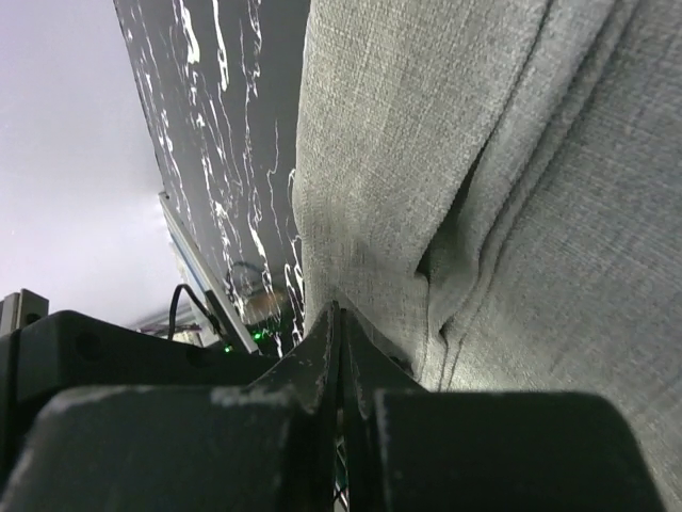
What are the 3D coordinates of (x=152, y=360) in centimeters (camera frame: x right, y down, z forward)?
(-5.3, 2.8, 11.5)

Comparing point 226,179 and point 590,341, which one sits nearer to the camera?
point 590,341

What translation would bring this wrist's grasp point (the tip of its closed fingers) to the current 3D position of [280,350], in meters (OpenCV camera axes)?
(-0.054, 0.058, 0.212)

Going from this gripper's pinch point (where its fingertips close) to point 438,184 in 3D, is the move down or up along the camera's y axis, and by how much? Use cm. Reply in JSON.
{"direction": "up", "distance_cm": 3.8}

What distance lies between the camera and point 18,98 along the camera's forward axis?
47.9 centimetres

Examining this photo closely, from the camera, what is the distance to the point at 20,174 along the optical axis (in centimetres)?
53.8

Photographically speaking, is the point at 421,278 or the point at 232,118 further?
the point at 232,118

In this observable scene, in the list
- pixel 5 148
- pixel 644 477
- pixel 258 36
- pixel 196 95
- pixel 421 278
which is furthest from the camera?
pixel 5 148

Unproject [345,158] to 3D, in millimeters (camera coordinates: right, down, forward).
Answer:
(0, -29, 120)

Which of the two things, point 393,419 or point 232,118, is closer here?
point 393,419

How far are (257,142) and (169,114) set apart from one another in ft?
0.689

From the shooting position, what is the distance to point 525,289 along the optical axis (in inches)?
4.21

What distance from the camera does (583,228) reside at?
9.0 centimetres

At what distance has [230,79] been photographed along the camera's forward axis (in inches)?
9.15

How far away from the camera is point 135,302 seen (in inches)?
31.55

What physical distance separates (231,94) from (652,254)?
22.4 centimetres

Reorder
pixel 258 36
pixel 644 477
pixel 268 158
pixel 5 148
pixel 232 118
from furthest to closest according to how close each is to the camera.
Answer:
pixel 5 148 > pixel 232 118 > pixel 268 158 > pixel 258 36 > pixel 644 477

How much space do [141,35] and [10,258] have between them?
435mm

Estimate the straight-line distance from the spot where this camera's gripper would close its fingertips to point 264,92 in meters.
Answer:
0.120

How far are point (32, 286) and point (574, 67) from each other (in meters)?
0.801

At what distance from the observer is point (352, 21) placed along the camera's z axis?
99 millimetres

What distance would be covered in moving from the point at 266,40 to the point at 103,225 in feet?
1.928

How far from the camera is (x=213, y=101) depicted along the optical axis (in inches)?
10.74

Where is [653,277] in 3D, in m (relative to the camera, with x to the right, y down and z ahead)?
(0.062, 0.003, 0.082)

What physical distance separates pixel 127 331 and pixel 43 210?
605 mm

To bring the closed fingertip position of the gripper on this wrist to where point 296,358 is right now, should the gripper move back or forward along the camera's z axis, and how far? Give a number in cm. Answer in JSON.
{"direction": "back", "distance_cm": 5.4}

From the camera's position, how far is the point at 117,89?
52.6 centimetres
